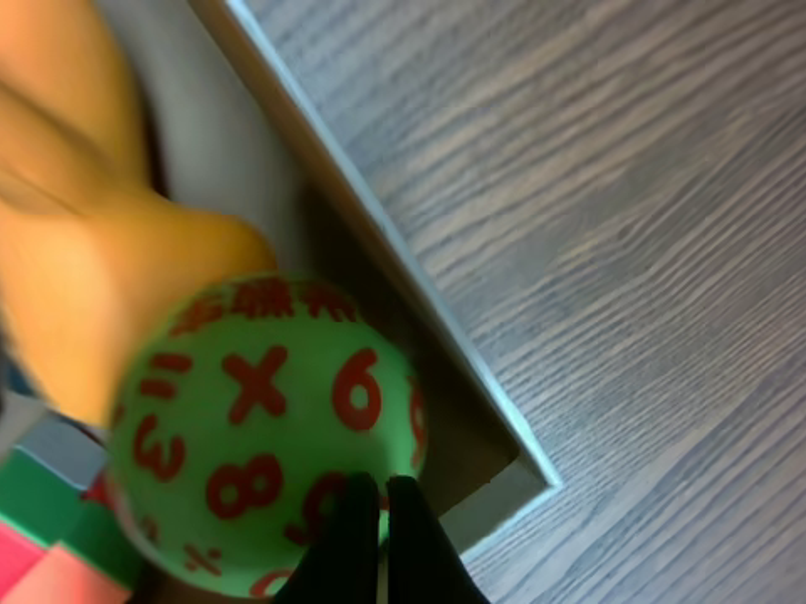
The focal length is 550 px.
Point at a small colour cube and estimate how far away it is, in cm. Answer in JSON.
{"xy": [26, 495], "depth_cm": 14.5}
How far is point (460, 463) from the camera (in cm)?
12.1
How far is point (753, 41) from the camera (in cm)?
19.7
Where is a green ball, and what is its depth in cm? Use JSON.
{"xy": [272, 405], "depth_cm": 9.2}
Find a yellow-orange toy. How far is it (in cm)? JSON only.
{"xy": [10, 131], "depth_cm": 10.6}
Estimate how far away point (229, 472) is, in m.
0.089
